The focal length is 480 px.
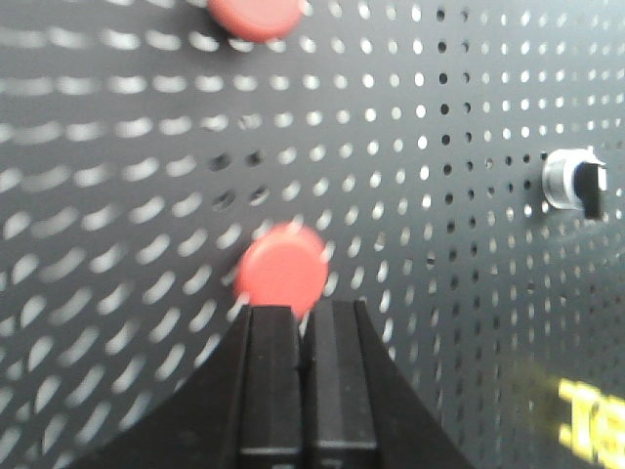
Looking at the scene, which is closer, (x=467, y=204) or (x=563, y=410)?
(x=467, y=204)

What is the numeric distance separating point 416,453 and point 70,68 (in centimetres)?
16.2

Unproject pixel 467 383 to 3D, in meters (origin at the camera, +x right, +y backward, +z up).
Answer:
(0.094, -0.275, -0.096)

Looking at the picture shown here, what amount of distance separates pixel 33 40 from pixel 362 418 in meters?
0.159

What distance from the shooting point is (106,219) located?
17.6 centimetres

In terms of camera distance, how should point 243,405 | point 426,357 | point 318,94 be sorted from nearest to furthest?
1. point 243,405
2. point 318,94
3. point 426,357

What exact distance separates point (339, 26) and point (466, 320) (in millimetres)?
171

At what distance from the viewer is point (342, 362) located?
0.288 feet

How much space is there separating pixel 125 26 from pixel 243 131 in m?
0.057

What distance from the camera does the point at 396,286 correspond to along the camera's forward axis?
9.59 inches

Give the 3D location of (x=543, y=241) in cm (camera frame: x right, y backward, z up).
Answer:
(14.8, -29.7, -1.7)

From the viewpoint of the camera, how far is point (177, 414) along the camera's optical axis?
0.070 m

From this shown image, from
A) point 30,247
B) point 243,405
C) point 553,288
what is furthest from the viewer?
point 553,288

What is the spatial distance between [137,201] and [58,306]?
0.045m

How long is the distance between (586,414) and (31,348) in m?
0.310

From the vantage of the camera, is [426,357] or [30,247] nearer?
[30,247]

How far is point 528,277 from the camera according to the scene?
294 mm

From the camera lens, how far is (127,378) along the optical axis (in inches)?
7.22

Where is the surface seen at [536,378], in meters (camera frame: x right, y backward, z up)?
(0.148, -0.307, -0.105)

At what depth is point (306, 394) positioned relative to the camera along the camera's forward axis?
0.274ft

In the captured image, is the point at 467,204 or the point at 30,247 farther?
the point at 467,204

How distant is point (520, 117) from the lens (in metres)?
0.276

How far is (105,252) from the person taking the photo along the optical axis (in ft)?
0.578
